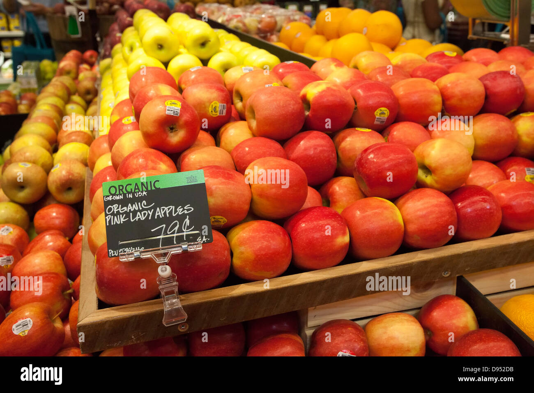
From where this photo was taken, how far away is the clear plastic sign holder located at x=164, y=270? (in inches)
23.2 in

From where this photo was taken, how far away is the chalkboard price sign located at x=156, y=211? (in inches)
23.4 in

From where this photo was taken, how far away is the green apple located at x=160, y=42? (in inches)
43.0 in

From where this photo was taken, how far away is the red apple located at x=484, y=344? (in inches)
25.9 in

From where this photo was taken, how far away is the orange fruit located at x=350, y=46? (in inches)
45.9 in

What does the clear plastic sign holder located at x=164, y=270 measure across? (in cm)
8.4 cm

